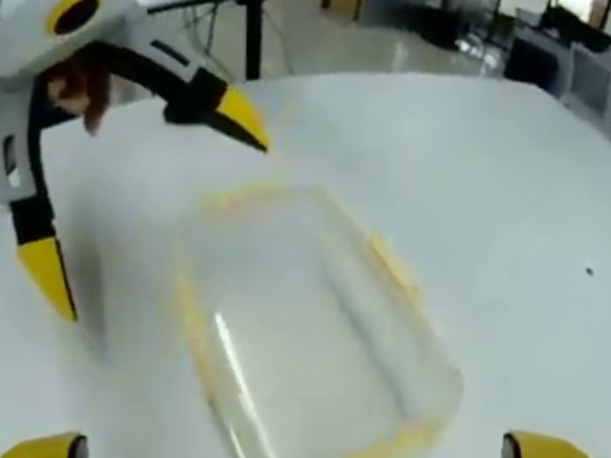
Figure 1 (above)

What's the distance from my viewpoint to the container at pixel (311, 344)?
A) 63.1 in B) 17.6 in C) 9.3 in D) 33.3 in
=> C)
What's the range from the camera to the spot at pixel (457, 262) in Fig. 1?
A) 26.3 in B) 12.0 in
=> B)
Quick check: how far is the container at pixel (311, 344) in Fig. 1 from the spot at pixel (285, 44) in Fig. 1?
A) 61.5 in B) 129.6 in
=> B)
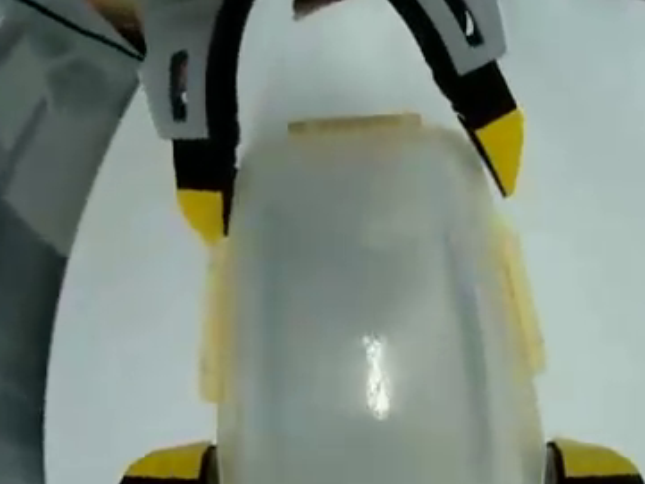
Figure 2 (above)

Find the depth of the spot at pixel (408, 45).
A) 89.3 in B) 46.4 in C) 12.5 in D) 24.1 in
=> C)
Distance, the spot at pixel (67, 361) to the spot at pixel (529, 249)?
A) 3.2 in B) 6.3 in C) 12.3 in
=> C)
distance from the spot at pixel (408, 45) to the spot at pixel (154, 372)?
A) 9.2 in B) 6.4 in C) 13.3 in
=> C)
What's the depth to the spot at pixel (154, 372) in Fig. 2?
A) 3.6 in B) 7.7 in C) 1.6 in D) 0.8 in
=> B)
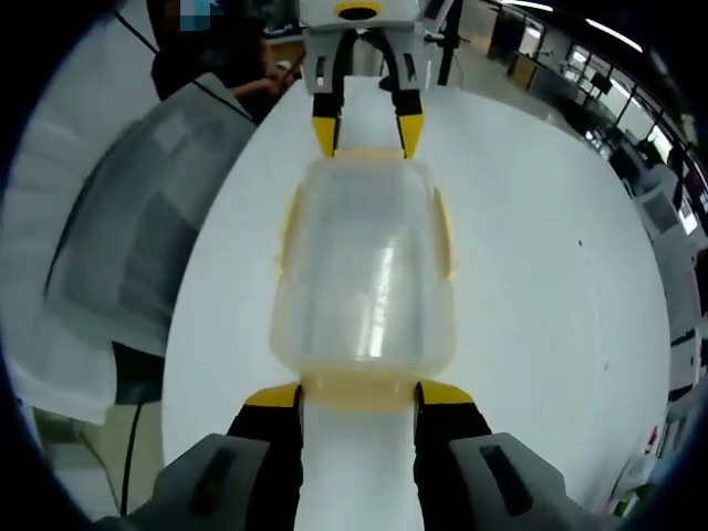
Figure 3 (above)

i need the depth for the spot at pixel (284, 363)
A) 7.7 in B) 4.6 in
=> A)
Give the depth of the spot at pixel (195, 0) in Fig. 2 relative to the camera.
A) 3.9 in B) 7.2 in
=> A)
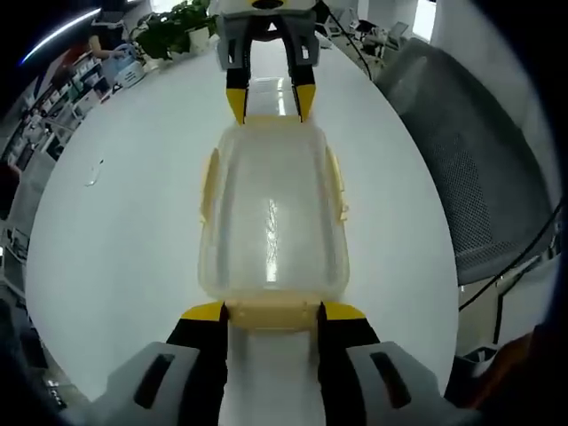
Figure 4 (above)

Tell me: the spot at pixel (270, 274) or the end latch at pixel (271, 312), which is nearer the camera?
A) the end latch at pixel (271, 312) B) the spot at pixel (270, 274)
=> A)
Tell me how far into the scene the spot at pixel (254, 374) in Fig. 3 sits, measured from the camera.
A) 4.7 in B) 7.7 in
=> B)
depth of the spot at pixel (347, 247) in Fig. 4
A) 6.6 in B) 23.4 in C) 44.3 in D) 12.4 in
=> A)
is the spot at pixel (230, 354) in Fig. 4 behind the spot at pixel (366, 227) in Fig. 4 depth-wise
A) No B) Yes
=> A)
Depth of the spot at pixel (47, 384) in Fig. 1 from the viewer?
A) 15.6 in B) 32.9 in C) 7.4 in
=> C)
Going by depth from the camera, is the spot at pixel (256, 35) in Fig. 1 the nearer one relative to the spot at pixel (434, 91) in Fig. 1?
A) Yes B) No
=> B)
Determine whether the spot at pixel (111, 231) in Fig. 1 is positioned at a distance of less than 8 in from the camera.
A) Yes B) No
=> B)
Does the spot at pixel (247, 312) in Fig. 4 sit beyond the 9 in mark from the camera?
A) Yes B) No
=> B)
